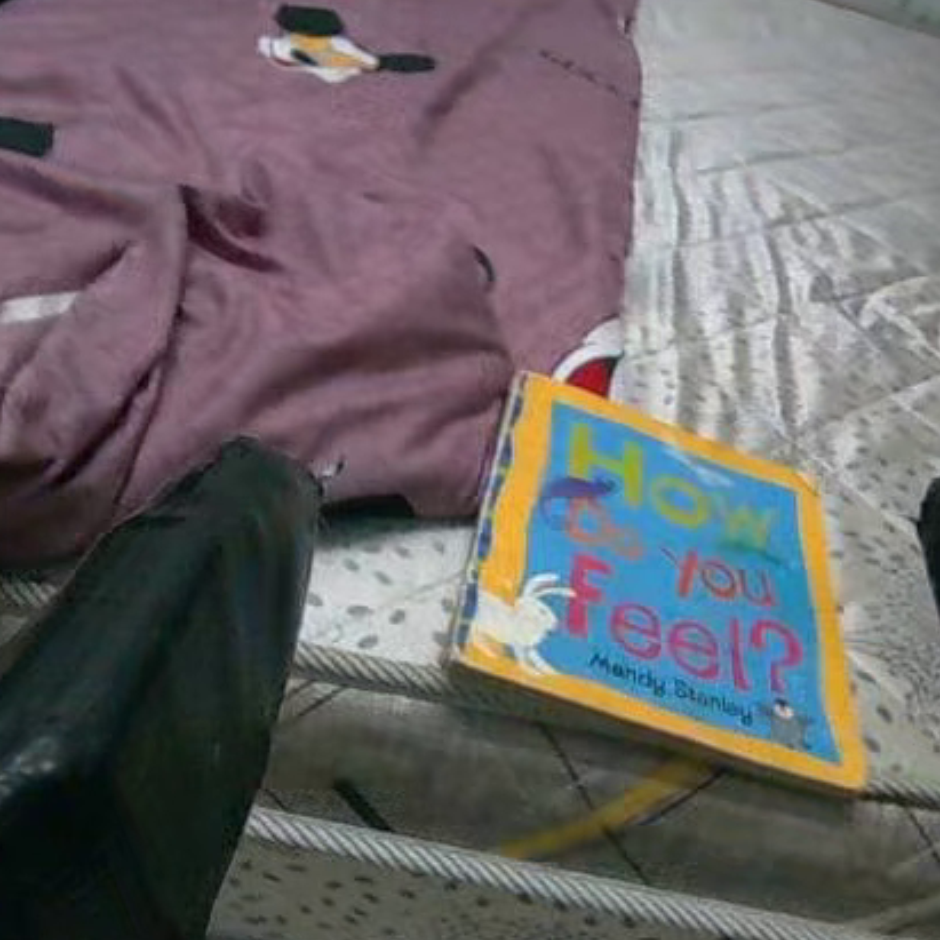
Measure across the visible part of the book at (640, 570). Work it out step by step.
Real size ≈ 16.5 cm
Opposite edges: (482, 514), (840, 641)
Apparent size = √((840 - 482)² + (641 - 514)²) = 380 px
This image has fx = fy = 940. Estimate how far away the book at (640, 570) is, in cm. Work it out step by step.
Distance from the camera = focal length · real size / apparent size = 940 · 16.5 / 380 = 40.8 cm
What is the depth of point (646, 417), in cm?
47.7
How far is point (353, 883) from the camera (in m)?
0.376
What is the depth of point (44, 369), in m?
0.318
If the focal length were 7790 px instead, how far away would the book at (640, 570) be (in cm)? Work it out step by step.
Distance from the camera = focal length · real size / apparent size = 7790 · 16.5 / 380 = 338.2 cm
